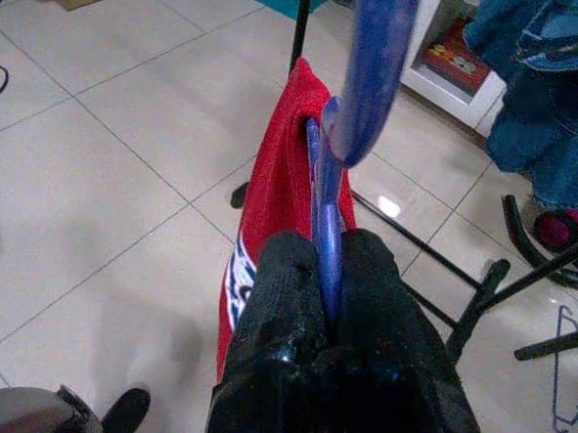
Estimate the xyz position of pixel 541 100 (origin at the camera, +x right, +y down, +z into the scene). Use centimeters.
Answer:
(35.0, -16.1, 53.5)

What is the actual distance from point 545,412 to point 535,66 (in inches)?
30.55

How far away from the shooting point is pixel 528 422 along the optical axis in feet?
2.750

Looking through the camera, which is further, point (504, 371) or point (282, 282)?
point (504, 371)

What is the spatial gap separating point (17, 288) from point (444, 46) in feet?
4.344

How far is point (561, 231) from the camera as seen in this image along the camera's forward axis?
3.336ft

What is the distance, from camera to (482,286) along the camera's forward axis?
3.141 ft

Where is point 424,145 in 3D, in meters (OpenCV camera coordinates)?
(0.423, -0.223, 1.213)

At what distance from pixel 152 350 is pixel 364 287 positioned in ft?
2.790

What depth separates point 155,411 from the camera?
76.3 centimetres

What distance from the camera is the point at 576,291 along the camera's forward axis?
102.0cm

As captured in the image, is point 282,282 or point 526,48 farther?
point 526,48

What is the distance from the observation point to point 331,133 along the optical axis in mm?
61

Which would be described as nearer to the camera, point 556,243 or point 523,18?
point 523,18

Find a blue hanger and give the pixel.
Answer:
(328, 221)

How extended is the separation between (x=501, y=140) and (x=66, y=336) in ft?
2.932

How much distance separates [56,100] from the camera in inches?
44.51

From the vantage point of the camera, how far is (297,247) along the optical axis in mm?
77
